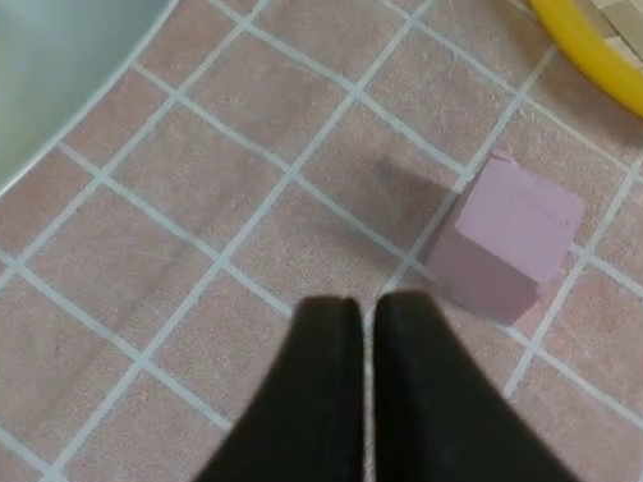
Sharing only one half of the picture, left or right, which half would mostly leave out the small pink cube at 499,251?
left
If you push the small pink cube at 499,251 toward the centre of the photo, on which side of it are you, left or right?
right
